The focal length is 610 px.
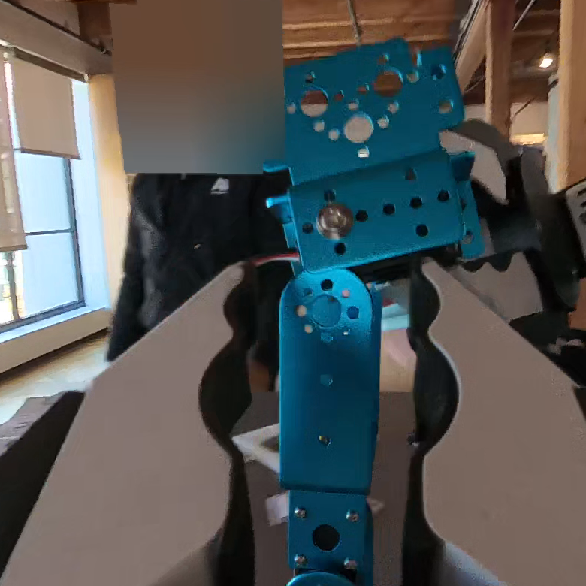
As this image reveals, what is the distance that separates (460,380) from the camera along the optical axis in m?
0.092

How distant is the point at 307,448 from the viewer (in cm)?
15.0

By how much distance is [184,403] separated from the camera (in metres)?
0.092

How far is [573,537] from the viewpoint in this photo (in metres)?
0.067

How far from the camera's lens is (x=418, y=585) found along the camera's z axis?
0.073 metres

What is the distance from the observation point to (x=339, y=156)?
164mm
